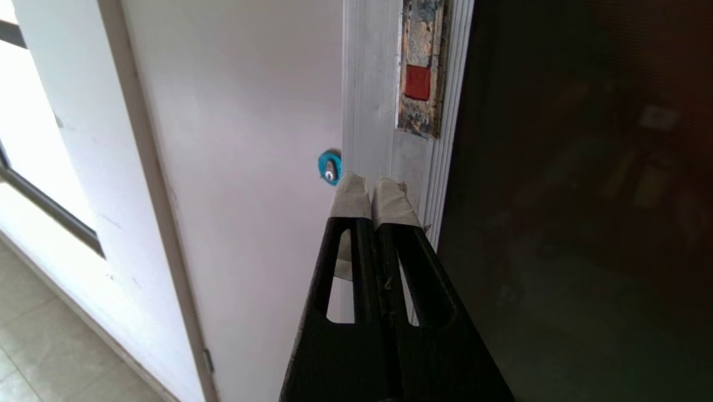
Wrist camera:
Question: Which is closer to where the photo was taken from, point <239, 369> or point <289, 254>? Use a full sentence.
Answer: Between point <239, 369> and point <289, 254>, the lens is nearest to point <289, 254>.

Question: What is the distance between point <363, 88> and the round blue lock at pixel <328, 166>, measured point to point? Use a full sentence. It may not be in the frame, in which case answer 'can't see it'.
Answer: Taking depth into account, point <363, 88> and the round blue lock at pixel <328, 166> are 36.1 cm apart.

